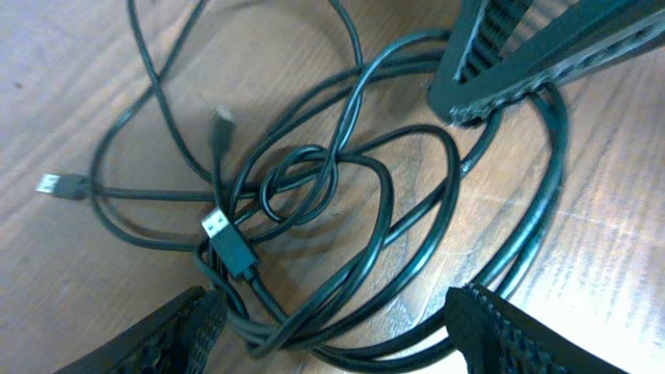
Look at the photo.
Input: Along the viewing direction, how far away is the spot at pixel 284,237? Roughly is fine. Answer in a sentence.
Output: The distance between the lens and the spot at pixel 284,237 is 19cm.
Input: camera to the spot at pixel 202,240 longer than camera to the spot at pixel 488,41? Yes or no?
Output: Yes.
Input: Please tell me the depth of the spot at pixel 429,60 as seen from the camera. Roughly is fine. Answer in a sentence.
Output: The z-distance from the camera to the spot at pixel 429,60 is 22cm.
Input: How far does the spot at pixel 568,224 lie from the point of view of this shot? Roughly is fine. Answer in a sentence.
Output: From the lens, the spot at pixel 568,224 is about 18cm away.
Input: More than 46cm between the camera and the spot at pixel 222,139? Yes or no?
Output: No.
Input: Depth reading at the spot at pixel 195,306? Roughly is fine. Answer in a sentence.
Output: The picture puts the spot at pixel 195,306 at a depth of 9cm.
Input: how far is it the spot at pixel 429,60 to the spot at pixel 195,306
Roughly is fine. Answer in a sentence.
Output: The estimated distance from the spot at pixel 195,306 to the spot at pixel 429,60 is 20cm.
